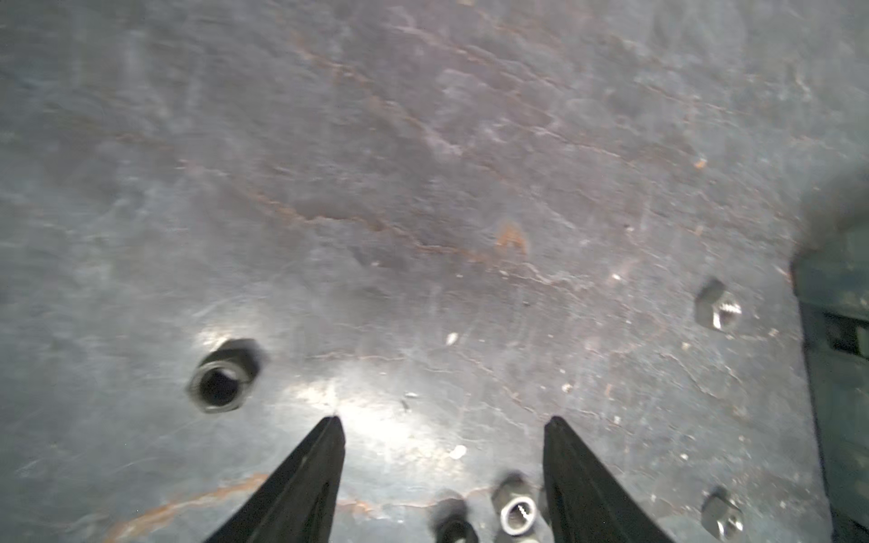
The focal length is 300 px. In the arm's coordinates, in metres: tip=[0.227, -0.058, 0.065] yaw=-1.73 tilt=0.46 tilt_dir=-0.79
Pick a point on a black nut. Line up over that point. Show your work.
Black nut: pixel (221, 380)
Going straight down, the gripper lands at: (403, 359)
Gap right in the image: about -0.077 m
Gap up in the image: about 0.002 m
Image right, in the arm's axes = (cos(yaw), sin(yaw)) = (cos(-1.73), sin(-1.73)) = (-0.159, -0.987)
Image up, in the arm's axes = (-sin(yaw), cos(yaw)) = (0.987, -0.159)
Move = gap right * image right + gap up * image up = -0.077 * (-0.159, -0.987) + 0.002 * (0.987, -0.159) = (0.014, 0.076) m
Goal = tip + move = (0.227, -0.058) + (0.014, 0.076) = (0.241, 0.018) m
Length of the move = sqrt(0.014^2 + 0.076^2) = 0.077 m
Lined up already (within 0.02 m)? 0.077 >= 0.02, so no
